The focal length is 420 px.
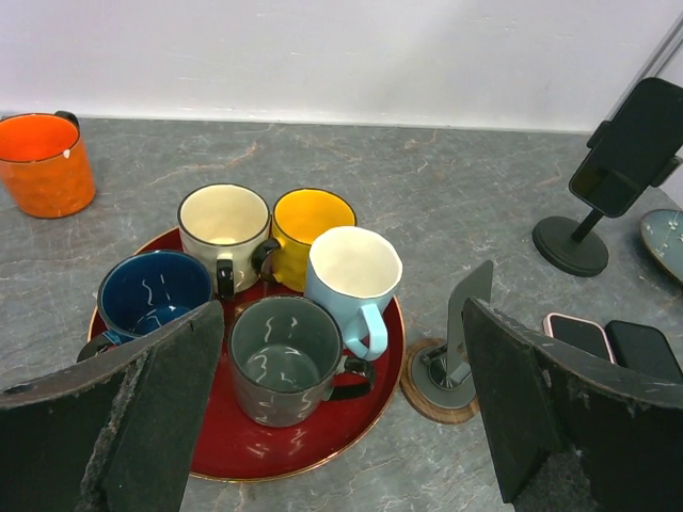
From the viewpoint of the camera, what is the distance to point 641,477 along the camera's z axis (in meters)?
0.062

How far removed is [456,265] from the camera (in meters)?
0.555

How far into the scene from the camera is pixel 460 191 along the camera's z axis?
2.188 ft

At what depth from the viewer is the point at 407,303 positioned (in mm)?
496

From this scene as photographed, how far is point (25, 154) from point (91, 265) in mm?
149

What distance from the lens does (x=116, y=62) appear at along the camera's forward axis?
59.4cm

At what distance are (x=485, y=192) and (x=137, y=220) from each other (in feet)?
1.679

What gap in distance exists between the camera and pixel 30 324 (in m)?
0.392

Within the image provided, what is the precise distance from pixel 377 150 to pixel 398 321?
1.148 ft

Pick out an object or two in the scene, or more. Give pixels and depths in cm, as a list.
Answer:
- red tray [268,453]: 35.3 cm

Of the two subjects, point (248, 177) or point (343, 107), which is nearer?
point (248, 177)

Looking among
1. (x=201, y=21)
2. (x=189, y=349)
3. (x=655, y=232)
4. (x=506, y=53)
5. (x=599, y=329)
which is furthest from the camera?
(x=506, y=53)

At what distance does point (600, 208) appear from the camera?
513 mm

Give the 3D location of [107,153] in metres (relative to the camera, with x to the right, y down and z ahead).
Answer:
(-0.329, -0.143, 0.567)

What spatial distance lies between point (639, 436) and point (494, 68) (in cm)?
82.2

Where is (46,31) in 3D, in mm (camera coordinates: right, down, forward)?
(-398, -299, 547)

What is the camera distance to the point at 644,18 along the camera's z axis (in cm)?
75.8

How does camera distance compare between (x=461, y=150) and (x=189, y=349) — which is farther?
(x=461, y=150)
